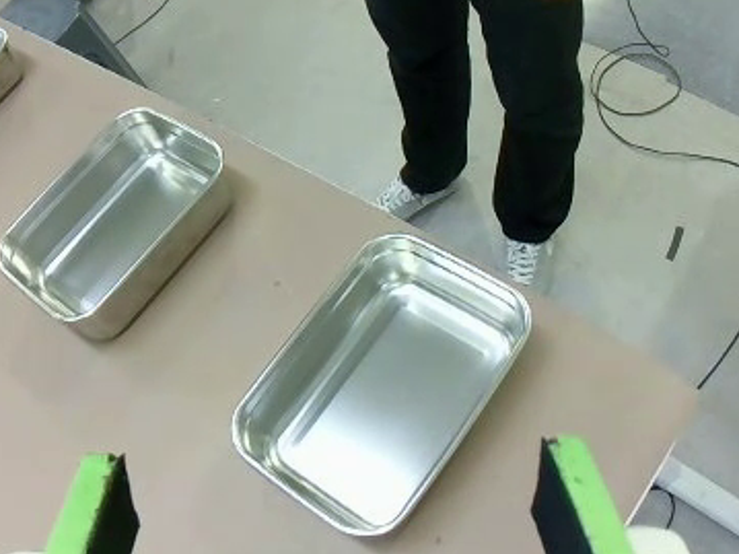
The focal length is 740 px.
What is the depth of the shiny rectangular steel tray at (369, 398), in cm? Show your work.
Real size ≈ 19.1 cm
Opposite edges: (297, 496), (466, 263)
Apparent size = √((466 - 297)² + (496 - 263)²) = 288 px
Depth = focal length · real size / apparent size = 740 · 19.1 / 288 = 49.1 cm
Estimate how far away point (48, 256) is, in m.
0.620
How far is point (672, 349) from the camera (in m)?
1.348
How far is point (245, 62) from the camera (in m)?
2.049
